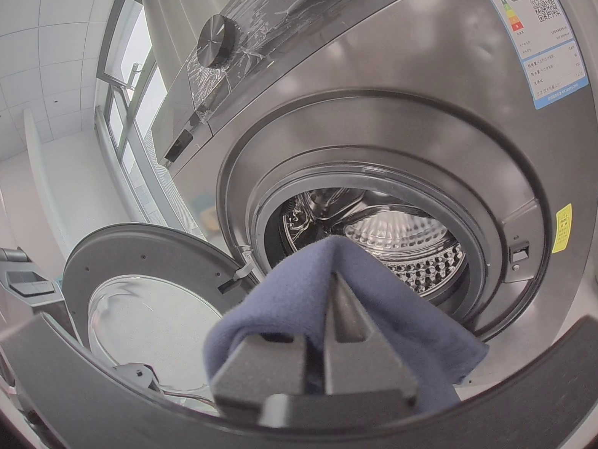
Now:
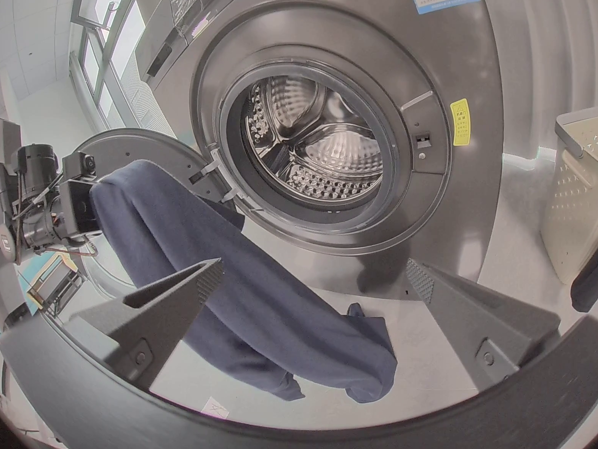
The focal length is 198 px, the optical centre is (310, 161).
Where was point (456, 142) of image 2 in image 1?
[554, 250]
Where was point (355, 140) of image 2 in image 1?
[402, 219]
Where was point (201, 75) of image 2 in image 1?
[231, 171]
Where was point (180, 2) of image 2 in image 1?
[201, 80]
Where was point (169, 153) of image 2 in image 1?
[194, 257]
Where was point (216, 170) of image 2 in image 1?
[249, 275]
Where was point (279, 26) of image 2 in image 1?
[341, 123]
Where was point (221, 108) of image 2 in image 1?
[258, 214]
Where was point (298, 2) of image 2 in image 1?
[370, 90]
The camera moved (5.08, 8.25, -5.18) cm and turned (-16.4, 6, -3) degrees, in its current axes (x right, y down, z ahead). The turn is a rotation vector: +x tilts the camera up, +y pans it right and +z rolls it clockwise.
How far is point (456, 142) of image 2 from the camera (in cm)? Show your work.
Match in image 1: (554, 250)
Lens distortion: too large to triangulate
Depth by eye: about 19.8 cm
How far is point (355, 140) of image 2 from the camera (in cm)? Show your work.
Match in image 1: (402, 219)
Lens distortion: too large to triangulate
Depth by eye: about 58.6 cm
